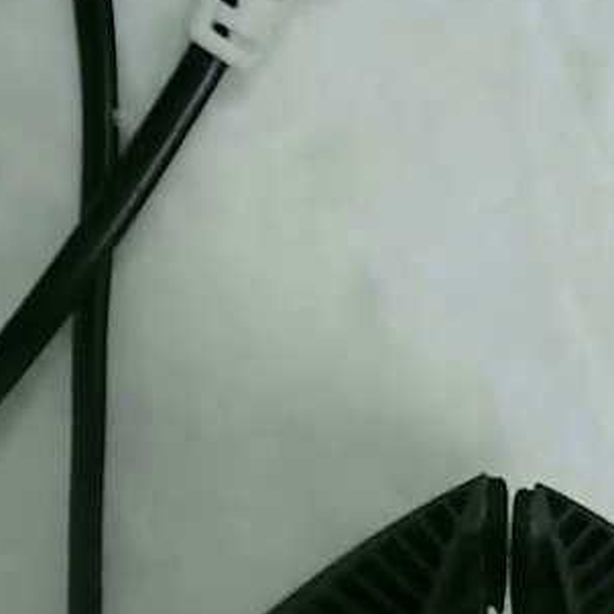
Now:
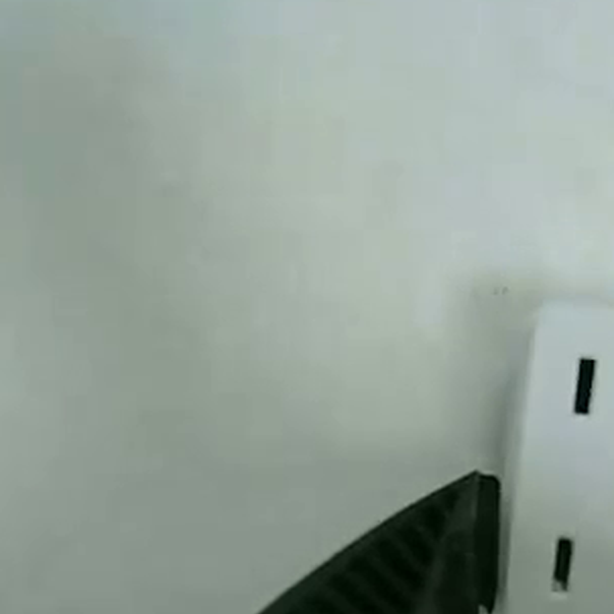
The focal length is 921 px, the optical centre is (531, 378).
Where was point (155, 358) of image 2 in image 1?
out of view
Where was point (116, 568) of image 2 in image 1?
out of view
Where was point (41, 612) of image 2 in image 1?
out of view
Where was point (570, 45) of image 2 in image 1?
out of view
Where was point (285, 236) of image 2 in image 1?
out of view
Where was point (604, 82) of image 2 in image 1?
out of view
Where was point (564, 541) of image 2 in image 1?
out of view
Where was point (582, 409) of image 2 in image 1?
out of view
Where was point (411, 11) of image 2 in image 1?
out of view
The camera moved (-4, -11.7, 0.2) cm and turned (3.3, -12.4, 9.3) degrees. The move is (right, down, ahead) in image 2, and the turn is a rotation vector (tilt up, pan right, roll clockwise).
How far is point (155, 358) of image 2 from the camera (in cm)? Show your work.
In image 1: out of view, so can't triangulate
Depth by eye ≈ 15.6 cm
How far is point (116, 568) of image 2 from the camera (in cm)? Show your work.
In image 1: out of view, so can't triangulate
Depth by eye ≈ 16.2 cm
